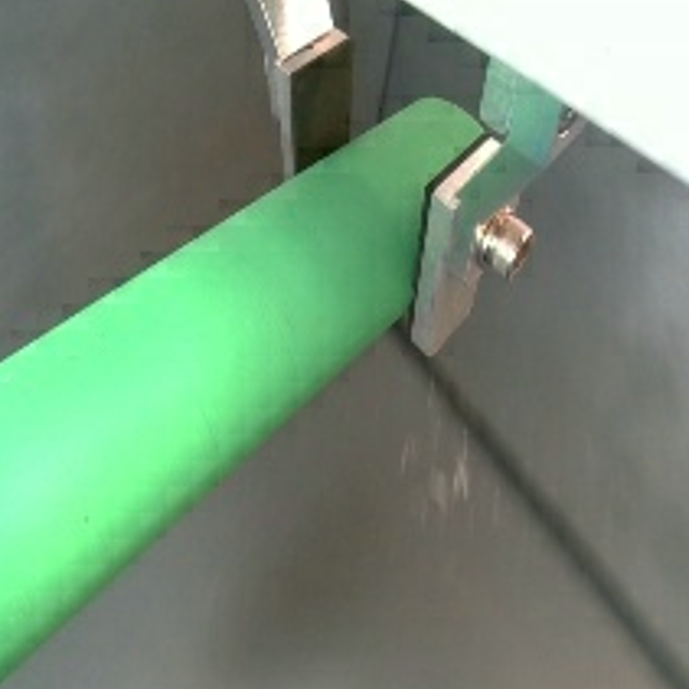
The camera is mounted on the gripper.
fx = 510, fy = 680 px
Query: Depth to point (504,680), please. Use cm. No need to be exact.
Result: 26 centimetres
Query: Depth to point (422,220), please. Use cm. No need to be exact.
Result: 13 centimetres
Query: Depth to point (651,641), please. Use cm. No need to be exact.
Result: 27 centimetres
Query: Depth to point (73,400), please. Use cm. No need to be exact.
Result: 10 centimetres
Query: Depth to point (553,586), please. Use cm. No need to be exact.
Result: 29 centimetres
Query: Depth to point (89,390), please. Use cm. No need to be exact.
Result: 10 centimetres
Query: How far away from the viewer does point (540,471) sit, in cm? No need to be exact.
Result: 30 centimetres
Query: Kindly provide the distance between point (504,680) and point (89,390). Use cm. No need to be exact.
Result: 25 centimetres
